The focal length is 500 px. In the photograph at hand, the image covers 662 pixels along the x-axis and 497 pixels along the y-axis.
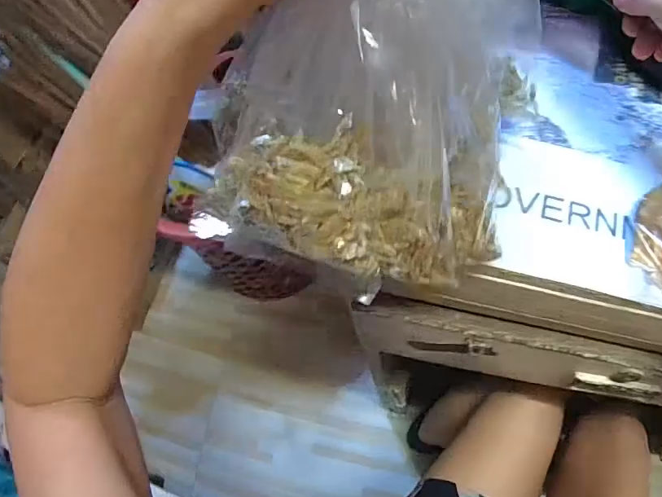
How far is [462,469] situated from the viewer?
493mm

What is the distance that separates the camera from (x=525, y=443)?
1.604 ft

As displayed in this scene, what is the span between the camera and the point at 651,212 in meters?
0.289

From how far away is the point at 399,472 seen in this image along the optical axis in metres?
0.963

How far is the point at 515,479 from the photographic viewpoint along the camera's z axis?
48.1 centimetres

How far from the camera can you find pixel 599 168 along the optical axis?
1.042ft

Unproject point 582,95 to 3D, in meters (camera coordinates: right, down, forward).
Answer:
(0.195, -0.130, 0.354)

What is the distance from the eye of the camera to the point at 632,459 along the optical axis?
0.450 meters

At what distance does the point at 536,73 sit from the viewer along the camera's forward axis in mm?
372

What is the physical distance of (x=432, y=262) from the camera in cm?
23.2
